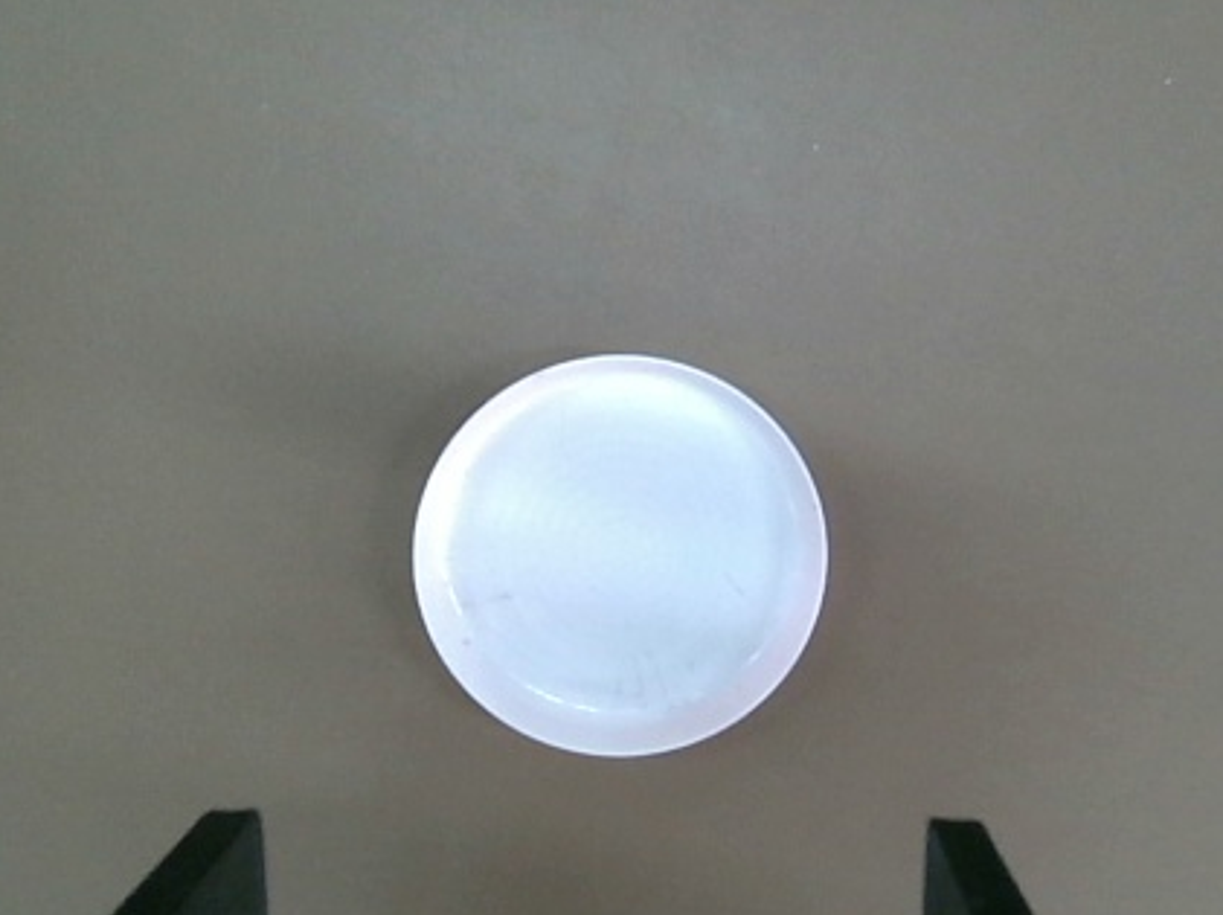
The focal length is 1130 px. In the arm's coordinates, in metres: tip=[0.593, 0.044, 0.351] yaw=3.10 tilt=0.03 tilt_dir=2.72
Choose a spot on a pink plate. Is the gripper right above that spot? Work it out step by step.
Pink plate: pixel (617, 550)
Going straight down, the gripper lands at: (622, 470)
Error right in the image ≈ -0.003 m
Error up in the image ≈ -0.038 m
Image right, in the arm's axes = (cos(yaw), sin(yaw)) = (cos(3.10), sin(3.10)) = (-0.999, 0.042)
Image up, in the arm's axes = (-sin(yaw), cos(yaw)) = (-0.042, -0.999)
Move = error right × image right + error up × image up = -0.003 × (-0.999, 0.042) + (-0.038) × (-0.042, -0.999) = (0.005, 0.038) m
New position = tip + move = (0.593, 0.044) + (0.005, 0.038) = (0.598, 0.082) m
Length of the move = √(0.005² + 0.038²) = 0.038 m
Lined up (within 0.02 m)? 0.038 ≥ 0.02, so no
